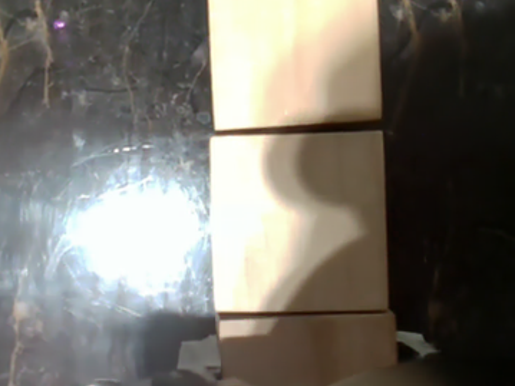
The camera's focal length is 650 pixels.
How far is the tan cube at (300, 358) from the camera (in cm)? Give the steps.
Real span ≈ 4.9 cm
Edge pixels: (223, 363), (396, 354)
Span in pixels = √((396 - 223)² + (363 - 354)²) = 173 px
Depth = focal length × real span / span in pixels = 650 × 4.9 / 173 = 18.4 cm
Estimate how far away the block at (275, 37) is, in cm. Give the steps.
Real span ≈ 4.7 cm
Edge pixels: (209, 41), (378, 32)
Span in pixels = √((378 - 209)² + (41 - 32)²) = 169 px
Depth = focal length × real span / span in pixels = 650 × 4.7 / 169 = 18.1 cm
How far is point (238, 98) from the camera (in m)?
0.185
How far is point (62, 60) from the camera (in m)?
0.235
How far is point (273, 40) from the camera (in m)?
0.184
